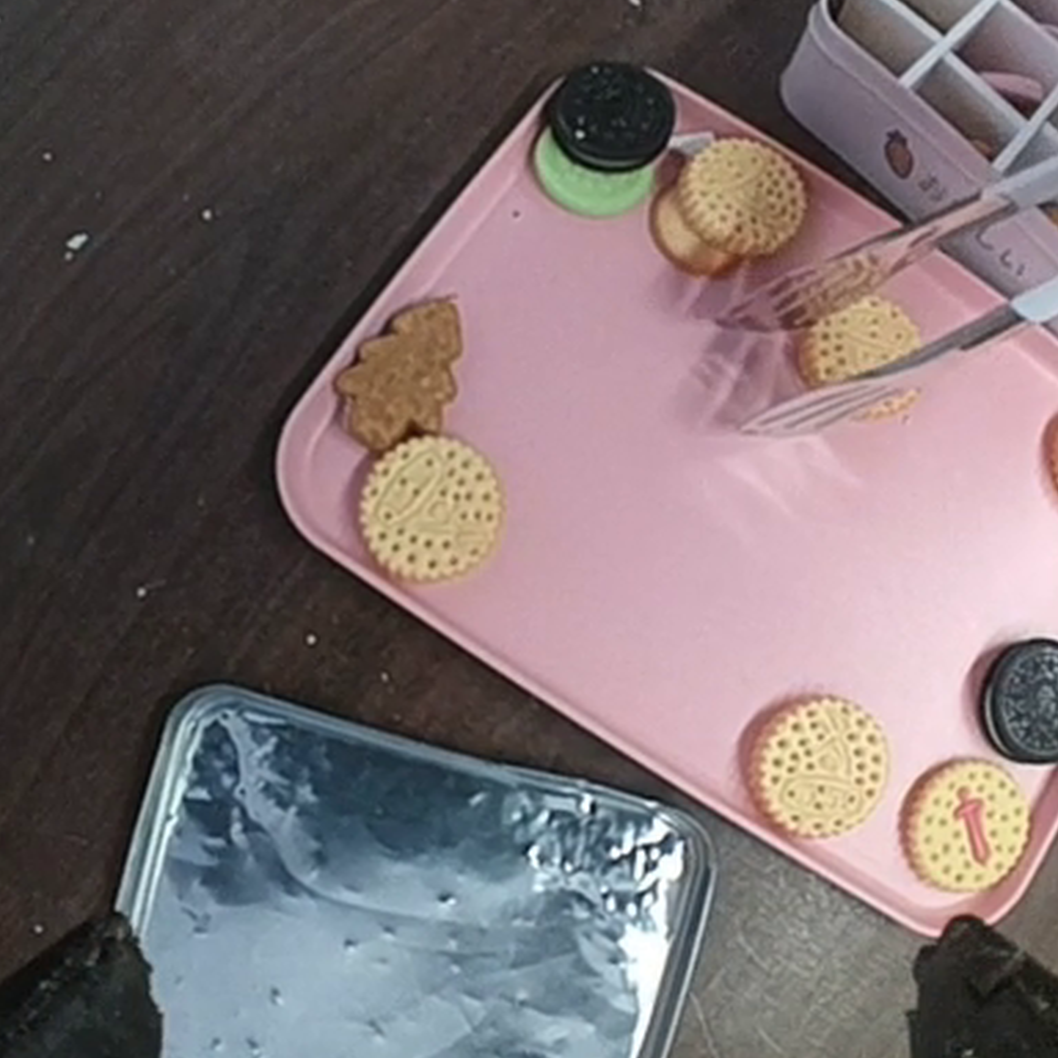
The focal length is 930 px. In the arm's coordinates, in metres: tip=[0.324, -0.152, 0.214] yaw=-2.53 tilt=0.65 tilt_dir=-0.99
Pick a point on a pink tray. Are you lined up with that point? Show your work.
Pink tray: pixel (687, 571)
Going straight down, the gripper lands at: (524, 803)
Error right in the image ~ 0.054 m
Error up in the image ~ 0.077 m
Image right, in the arm's axes = (cos(yaw), sin(yaw)) = (cos(-2.53), sin(-2.53)) = (-0.819, -0.574)
Image up, in the arm's axes = (-sin(yaw), cos(yaw)) = (0.574, -0.819)
Move = error right * image right + error up * image up = 0.054 * (-0.819, -0.574) + 0.077 * (0.574, -0.819) = (0.000, -0.094) m
New position = tip + move = (0.324, -0.152) + (0.000, -0.094) = (0.324, -0.246) m
Distance to move = sqrt(0.000**2 + (-0.094)**2) = 0.094 m
Lined up (within 0.02 m)? 0.094 >= 0.02, so no
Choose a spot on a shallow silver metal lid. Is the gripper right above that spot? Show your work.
Shallow silver metal lid: pixel (400, 935)
Going straight down, the gripper lands at: (524, 803)
Error right in the image ~ -0.041 m
Error up in the image ~ -0.046 m
Image right, in the arm's axes = (cos(yaw), sin(yaw)) = (cos(-2.53), sin(-2.53)) = (-0.819, -0.574)
Image up, in the arm's axes = (-sin(yaw), cos(yaw)) = (0.574, -0.819)
Move = error right * image right + error up * image up = -0.041 * (-0.819, -0.574) + (-0.046) * (0.574, -0.819) = (0.007, 0.061) m
New position = tip + move = (0.324, -0.152) + (0.007, 0.061) = (0.331, -0.091) m
Distance to move = sqrt(0.007**2 + 0.061**2) = 0.061 m
Lined up (within 0.02 m)? 0.061 >= 0.02, so no
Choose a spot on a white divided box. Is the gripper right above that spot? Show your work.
White divided box: pixel (1012, 53)
Going straight down, the gripper lands at: (524, 803)
Error right in the image ~ 0.202 m
Error up in the image ~ 0.286 m
Image right, in the arm's axes = (cos(yaw), sin(yaw)) = (cos(-2.53), sin(-2.53)) = (-0.819, -0.574)
Image up, in the arm's axes = (-sin(yaw), cos(yaw)) = (0.574, -0.819)
Move = error right * image right + error up * image up = 0.202 * (-0.819, -0.574) + 0.286 * (0.574, -0.819) = (-0.001, -0.350) m
New position = tip + move = (0.324, -0.152) + (-0.001, -0.350) = (0.323, -0.502) m
Distance to move = sqrt((-0.001)**2 + (-0.350)**2) = 0.350 m
Lined up (within 0.02 m)? 0.350 >= 0.02, so no
